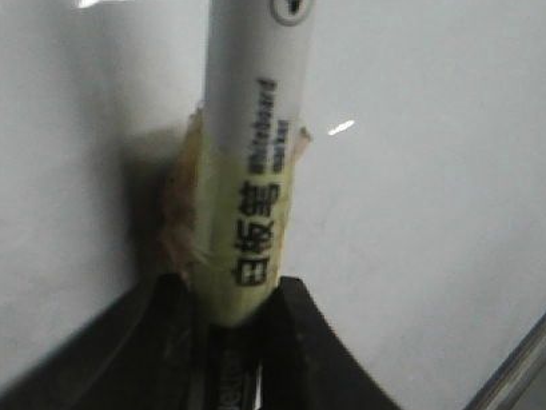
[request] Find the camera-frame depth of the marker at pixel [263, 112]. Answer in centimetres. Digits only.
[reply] 8.3
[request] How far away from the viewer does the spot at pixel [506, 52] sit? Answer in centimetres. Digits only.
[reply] 22.9
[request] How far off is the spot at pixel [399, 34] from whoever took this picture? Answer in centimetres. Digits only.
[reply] 17.7
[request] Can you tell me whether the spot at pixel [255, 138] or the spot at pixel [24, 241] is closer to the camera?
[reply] spot at pixel [255, 138]
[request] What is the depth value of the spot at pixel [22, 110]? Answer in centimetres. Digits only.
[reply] 10.1
